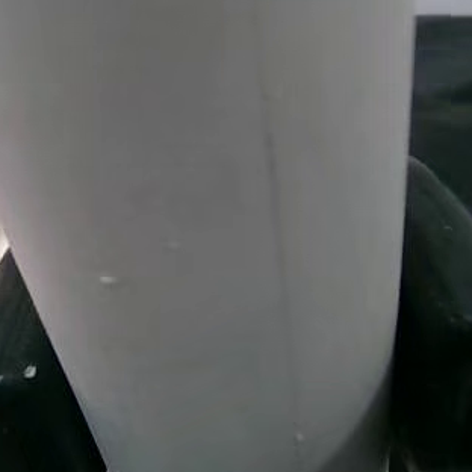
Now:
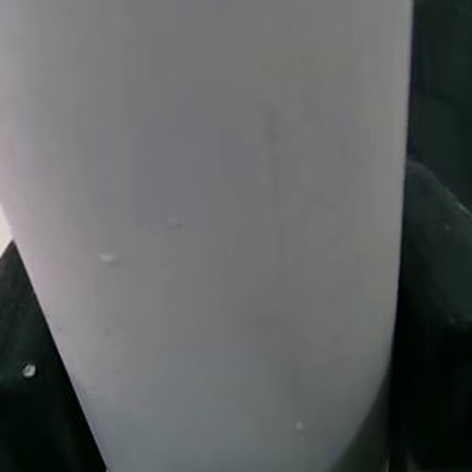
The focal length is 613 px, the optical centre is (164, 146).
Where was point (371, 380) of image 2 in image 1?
on the gripper
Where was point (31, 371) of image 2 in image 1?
on the gripper
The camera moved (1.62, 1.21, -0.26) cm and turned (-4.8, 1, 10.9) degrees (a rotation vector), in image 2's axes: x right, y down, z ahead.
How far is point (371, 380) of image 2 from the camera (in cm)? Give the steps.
Same point in image 1: it moves with the camera, so can't triangulate
Estimated depth ~ 6.0 cm
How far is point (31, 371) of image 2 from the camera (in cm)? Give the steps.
Same point in image 1: it moves with the camera, so can't triangulate
Estimated depth ~ 5.8 cm
